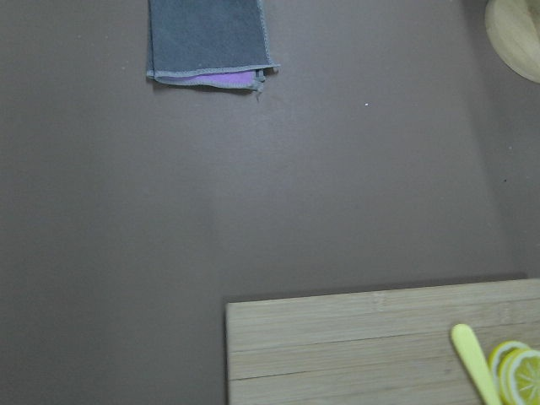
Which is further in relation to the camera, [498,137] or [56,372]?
[498,137]

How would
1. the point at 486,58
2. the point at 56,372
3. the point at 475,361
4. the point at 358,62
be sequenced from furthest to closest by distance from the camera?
the point at 486,58, the point at 358,62, the point at 475,361, the point at 56,372

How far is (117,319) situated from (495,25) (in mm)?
554

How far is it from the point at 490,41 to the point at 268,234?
0.387 m

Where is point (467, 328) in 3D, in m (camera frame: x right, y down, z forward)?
(0.187, 0.121, 0.370)

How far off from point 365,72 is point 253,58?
133mm

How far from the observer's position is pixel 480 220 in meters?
0.431

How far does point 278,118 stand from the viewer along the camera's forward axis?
1.388ft

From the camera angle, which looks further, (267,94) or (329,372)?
(267,94)

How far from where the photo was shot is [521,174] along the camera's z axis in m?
0.456

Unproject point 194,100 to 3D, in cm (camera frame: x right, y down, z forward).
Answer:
(-8.1, -10.6, 41.2)

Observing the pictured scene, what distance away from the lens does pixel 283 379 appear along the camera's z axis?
34.0 centimetres

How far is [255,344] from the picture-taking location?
1.129ft

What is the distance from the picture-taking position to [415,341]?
1.205 feet

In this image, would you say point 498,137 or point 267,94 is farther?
point 498,137

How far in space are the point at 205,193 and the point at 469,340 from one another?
0.948 ft

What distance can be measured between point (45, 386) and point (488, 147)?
0.512 metres

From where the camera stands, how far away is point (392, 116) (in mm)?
447

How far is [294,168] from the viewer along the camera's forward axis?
412 millimetres

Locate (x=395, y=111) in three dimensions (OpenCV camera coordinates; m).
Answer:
(0.143, -0.103, 0.449)

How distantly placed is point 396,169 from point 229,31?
0.238 m

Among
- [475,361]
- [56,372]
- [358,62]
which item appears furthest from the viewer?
[358,62]

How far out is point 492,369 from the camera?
0.364 metres
